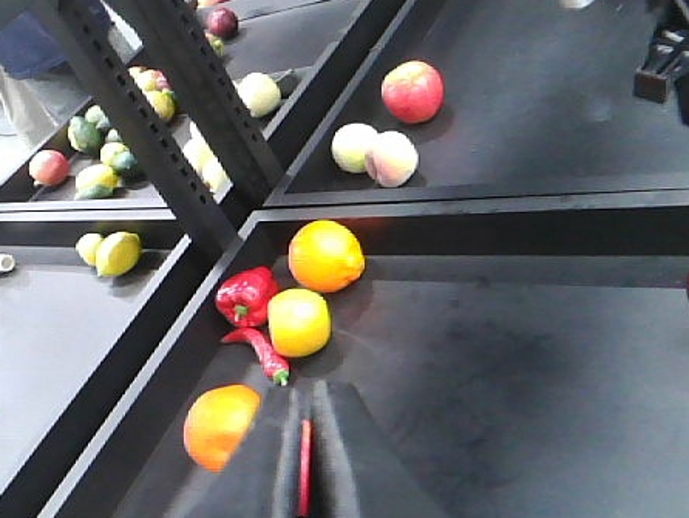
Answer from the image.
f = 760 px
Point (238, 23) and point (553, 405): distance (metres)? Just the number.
1.499

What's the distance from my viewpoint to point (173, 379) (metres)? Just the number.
0.933

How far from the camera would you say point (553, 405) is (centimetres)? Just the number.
72.8

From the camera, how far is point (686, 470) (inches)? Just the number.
25.0

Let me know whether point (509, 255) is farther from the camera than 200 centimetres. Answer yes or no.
no

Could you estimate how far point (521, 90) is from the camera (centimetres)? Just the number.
115.8

